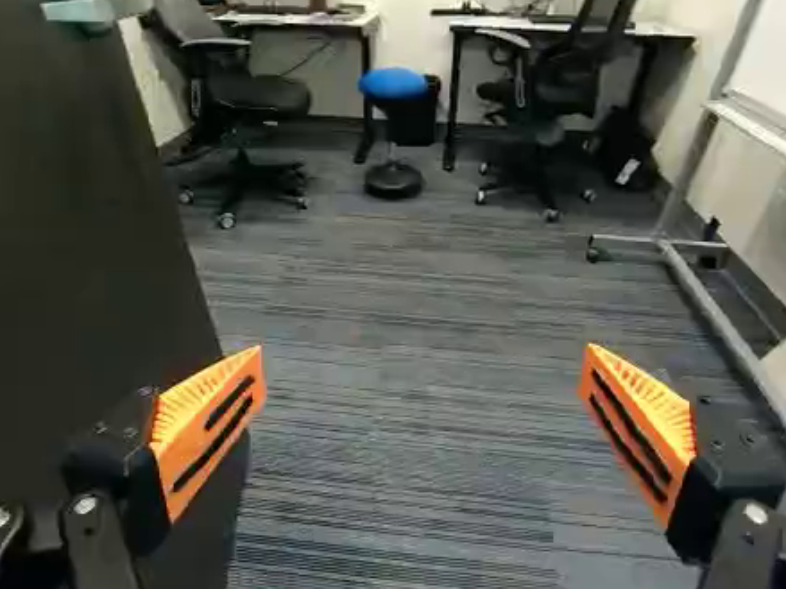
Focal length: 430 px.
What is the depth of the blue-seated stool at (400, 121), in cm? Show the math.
Actual size ~ 61.5 cm
Endpoints: (400, 68), (400, 197)
Size in pixels = 197 - 68 = 129 px
Depth = focal length * actual size / size in pixels = 430 * 61.5 / 129 = 205.0 cm
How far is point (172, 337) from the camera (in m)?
0.656
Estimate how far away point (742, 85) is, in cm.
133.1
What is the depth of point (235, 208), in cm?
212.6
